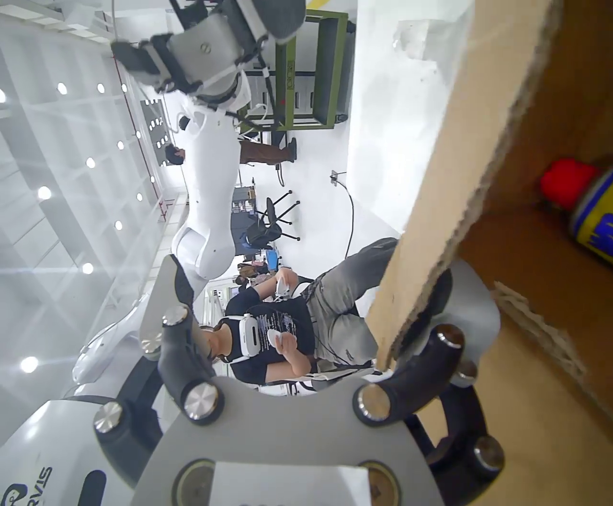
With pixel 298,304 as zero, what's the depth of pixel 113,112? Report lengths in millimetres. Answer in a sentence. -> Subtracting the depth of pixel 298,304 from that of pixel 113,112 gives 3839 mm.
How far off is pixel 511,296 from whoever took this picture? Report lengths in millimetres. Answer in a sentence. -> The distance between the camera and pixel 511,296 comes out to 126 mm.
Depth-wise, which is further back, pixel 159,133 or pixel 529,227? Answer in a sentence. -> Checking pixel 159,133 against pixel 529,227, the farther from the camera turns out to be pixel 159,133.
What's the spatial distance between pixel 108,172 and pixel 529,227? Report lengths in millimetres. Answer in a sentence. -> The vector from pixel 108,172 to pixel 529,227 has a length of 6540 mm.
Work out how far pixel 254,341 is from the camera's viewpoint. Report lengths in millimetres. Answer in a sentence. -> From where the picture was taken, pixel 254,341 is about 987 mm away.
Tell me how far it is between pixel 511,296 and pixel 113,112. Report lengths in millimetres. Answer in a sentence. -> The distance from pixel 511,296 to pixel 113,112 is 7239 mm.
How far is pixel 108,172 from me, looking through this camera? Report lengths in millimetres. Answer in a sentence. -> The photo places pixel 108,172 at a depth of 4744 mm.
How much distance lies between pixel 159,133 and pixel 254,341, point to point? Report lengths in millimetres. Answer in a sentence. -> The distance separating pixel 159,133 and pixel 254,341 is roughly 6487 mm.
